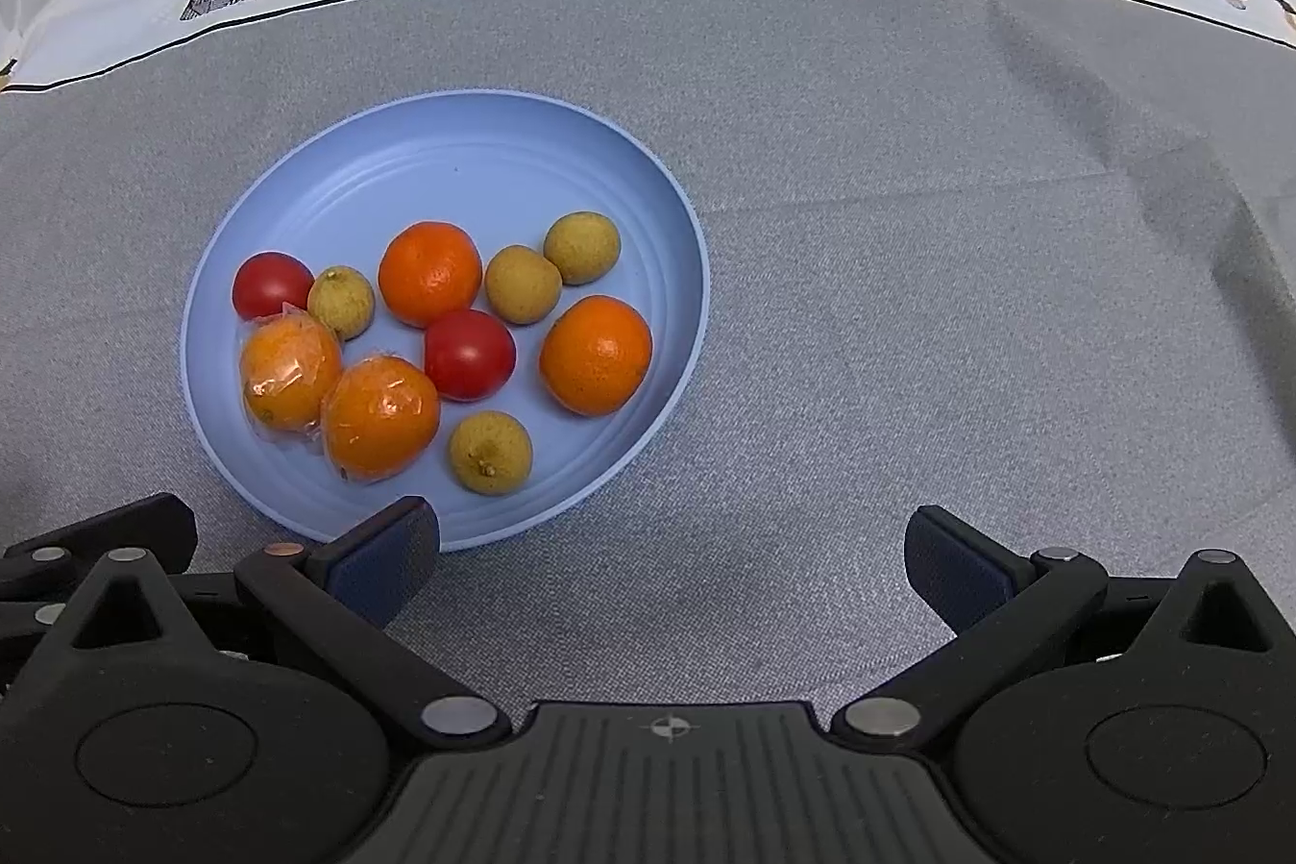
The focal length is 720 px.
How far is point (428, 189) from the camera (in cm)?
28.8
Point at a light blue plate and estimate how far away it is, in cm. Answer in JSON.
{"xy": [484, 160], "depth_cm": 29.6}
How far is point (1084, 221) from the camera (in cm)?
31.2
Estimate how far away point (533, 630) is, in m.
0.206
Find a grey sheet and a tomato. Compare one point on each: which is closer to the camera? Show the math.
Grey sheet: pixel (1061, 264), depth ~ 29.8 cm
Tomato: pixel (468, 347), depth ~ 23.0 cm
Compare the depths: 23.0 < 29.8
Closer to the camera: tomato
